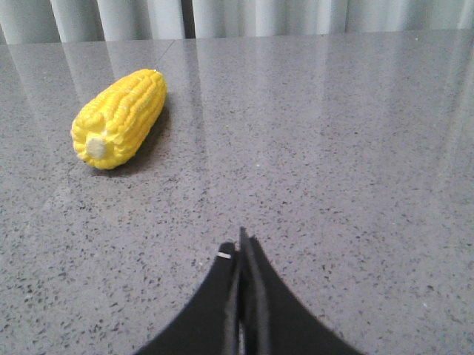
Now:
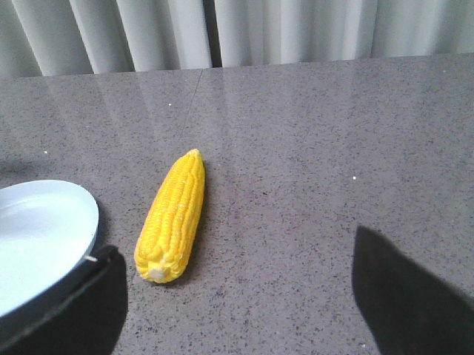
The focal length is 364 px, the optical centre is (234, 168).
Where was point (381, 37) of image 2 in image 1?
[354, 14]
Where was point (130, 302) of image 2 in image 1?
[63, 188]
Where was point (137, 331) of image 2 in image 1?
[66, 210]
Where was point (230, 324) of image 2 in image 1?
[182, 201]
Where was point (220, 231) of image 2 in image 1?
[179, 136]
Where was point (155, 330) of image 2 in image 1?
[89, 209]
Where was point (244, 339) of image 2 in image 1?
[198, 212]
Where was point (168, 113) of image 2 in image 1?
[134, 64]
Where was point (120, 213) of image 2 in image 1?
[66, 126]
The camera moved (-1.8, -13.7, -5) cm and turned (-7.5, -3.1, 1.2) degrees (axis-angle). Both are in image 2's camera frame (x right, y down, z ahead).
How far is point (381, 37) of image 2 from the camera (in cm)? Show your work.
In image 1: (354, 14)
Lens distortion: small
Corrected for the turn = (354, 14) rotated by (7.5, 3.1, -1.2) degrees = (381, -53)
Disparity in y = -53 - 37 = -90 px
Pixels from centre = -53 - 168 = -221 px
Depth = (focal length × move down - pixels from centre × move ahead) / disparity = (364 × (-13.7) - (-221) × (-5)) / (-90) = (-4986.8 - 1105) / (-90) = -6091.8 / (-90) = 67.7 cm
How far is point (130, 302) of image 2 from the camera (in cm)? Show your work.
In image 1: (63, 188)
Lens distortion: small
Corrected for the turn = (63, 188) rotated by (7.5, 3.1, -1.2) degrees = (86, 144)
Disparity in y = 144 - 302 = -158 px
Pixels from centre = 144 - 168 = -24 px
Depth = (focal length × move down - pixels from centre × move ahead) / disparity = (364 × (-13.7) - (-24) × (-5)) / (-158) = (-4986.8 - 120) / (-158) = -5106.8 / (-158) = 32.3 cm
